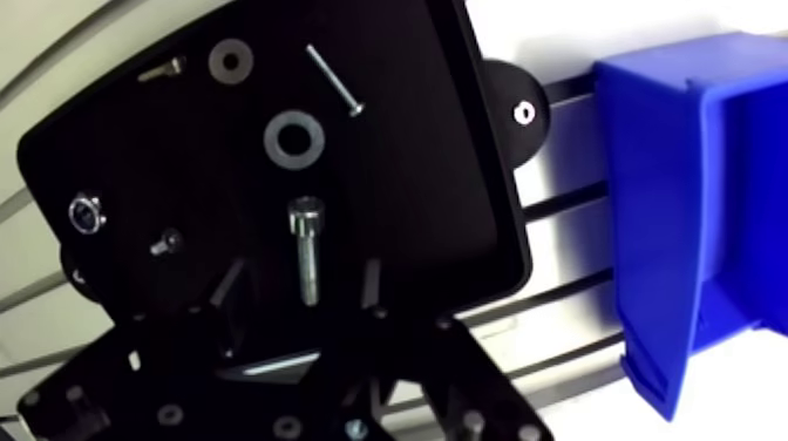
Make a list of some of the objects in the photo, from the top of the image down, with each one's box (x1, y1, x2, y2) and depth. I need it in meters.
1. black tray: [18, 0, 531, 328]; 0.172 m
2. blue plastic bin: [596, 34, 788, 420]; 0.100 m
3. metal washer: [209, 39, 254, 86]; 0.152 m
4. long silver screw: [306, 45, 365, 117]; 0.159 m
5. small metal screw: [137, 56, 185, 83]; 0.145 m
6. metal washer: [264, 110, 325, 170]; 0.169 m
7. small metal screw: [68, 192, 107, 235]; 0.171 m
8. long silver screw: [288, 196, 325, 306]; 0.171 m
9. small metal screw: [150, 229, 183, 256]; 0.182 m
10. small metal screw: [66, 385, 84, 402]; 0.090 m
11. small metal screw: [157, 403, 184, 427]; 0.079 m

